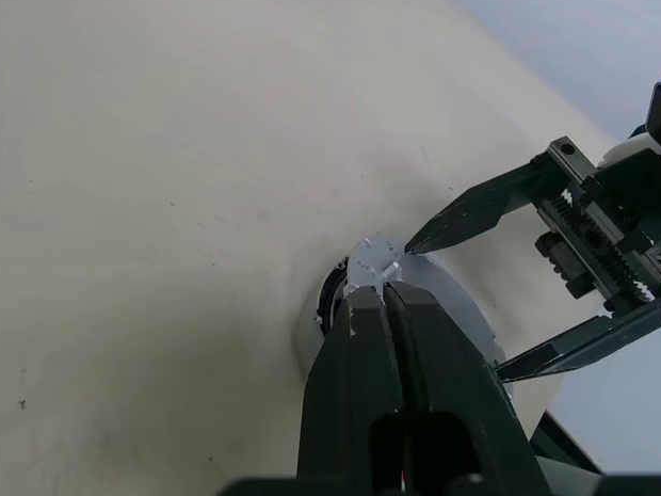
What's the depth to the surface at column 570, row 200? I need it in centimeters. 18.3 centimeters
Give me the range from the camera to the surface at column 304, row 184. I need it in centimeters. 24.6 centimeters
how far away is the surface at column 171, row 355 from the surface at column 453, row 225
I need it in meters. 0.127 meters
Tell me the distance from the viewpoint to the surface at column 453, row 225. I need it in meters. 0.182 meters
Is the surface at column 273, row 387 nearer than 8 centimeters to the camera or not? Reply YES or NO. NO
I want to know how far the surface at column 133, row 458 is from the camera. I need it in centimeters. 13.8 centimeters
